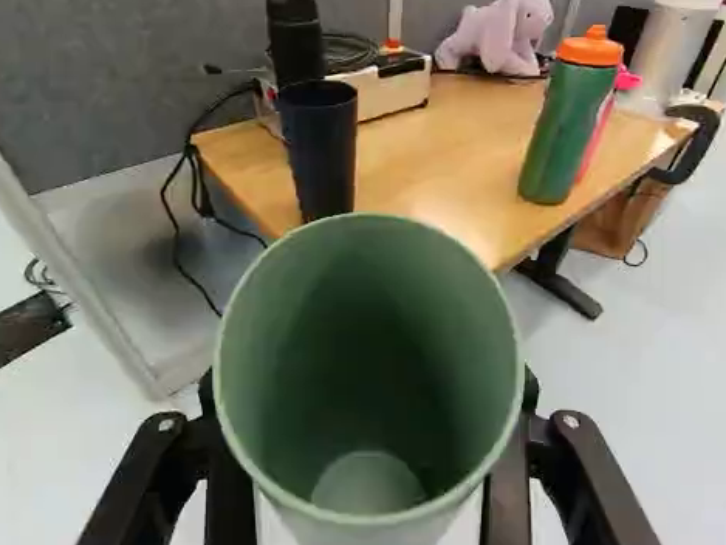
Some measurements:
Need the closer of the purple plush at (497, 33) and the black bottle at (293, 33) to the camera.
Between the black bottle at (293, 33) and the purple plush at (497, 33), the nearer to the camera turns out to be the black bottle.
Now determine: the tabletop at (428, 174) or the black tumbler at (322, 149), which is farther from the camera?
Depth comparison of the tabletop at (428, 174) and the black tumbler at (322, 149): the farther is the tabletop.
How far does the green cup at (369, 406) sit from the tabletop at (428, 174) (centimetres)?
In the real scene, the tabletop at (428, 174) and the green cup at (369, 406) are separated by 45.1 centimeters, point to point.
Quick sanity check: the green cup at (369, 406) more than 8 centimeters out from the camera?
Yep
What's the z-distance of the spot at pixel (669, 121) from the camera (centimetres)?
The spot at pixel (669, 121) sits 71.9 centimeters from the camera.
what is the distance from camera to the spot at pixel (79, 366) minus the distance to the spot at pixel (310, 203)
Give it in centimetres.
Compared with the spot at pixel (310, 203), the spot at pixel (79, 366) is farther from the lens by 63.4 centimeters.
the depth at the spot at pixel (143, 115) (centimetres)?
The spot at pixel (143, 115) sits 66.8 centimeters from the camera.
